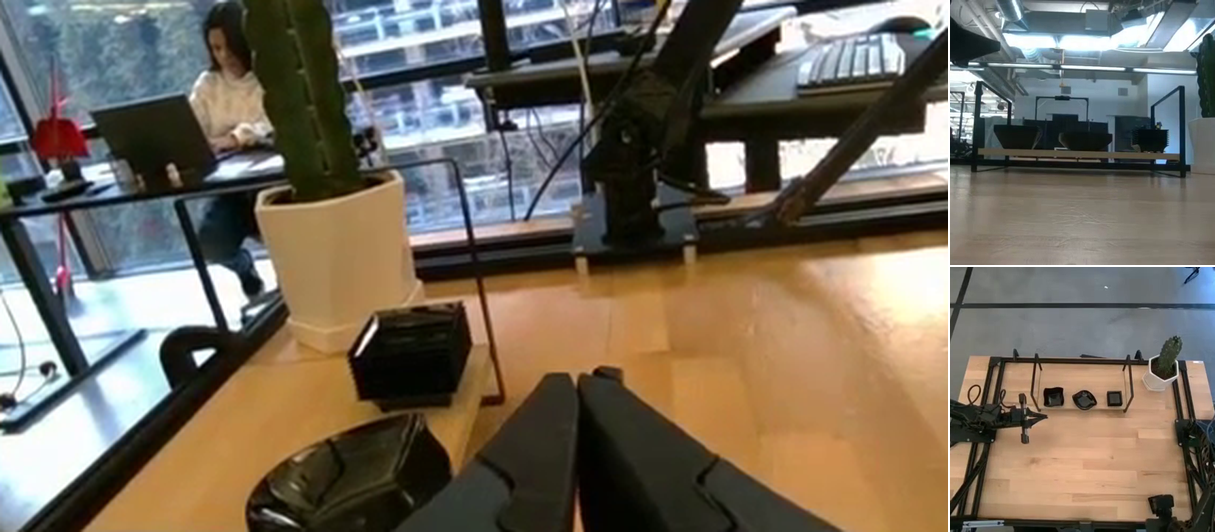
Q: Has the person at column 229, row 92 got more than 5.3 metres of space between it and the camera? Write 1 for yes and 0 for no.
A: 0
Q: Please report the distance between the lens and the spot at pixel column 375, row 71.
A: 3.29 metres
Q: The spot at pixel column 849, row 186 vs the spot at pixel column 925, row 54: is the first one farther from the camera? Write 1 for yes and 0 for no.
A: 1
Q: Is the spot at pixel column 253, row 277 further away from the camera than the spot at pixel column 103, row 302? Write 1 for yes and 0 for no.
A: 0
